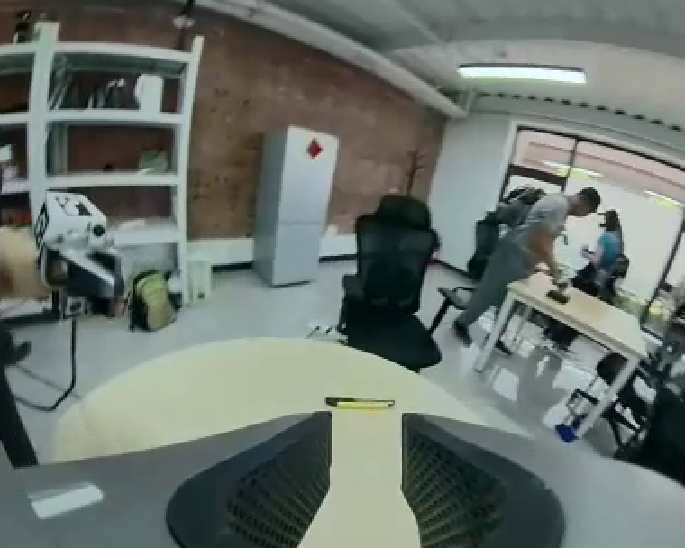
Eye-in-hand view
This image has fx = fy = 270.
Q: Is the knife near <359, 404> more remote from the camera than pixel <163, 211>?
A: No
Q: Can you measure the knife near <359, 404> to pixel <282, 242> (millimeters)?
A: 2147 mm
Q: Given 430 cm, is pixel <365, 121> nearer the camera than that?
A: Yes
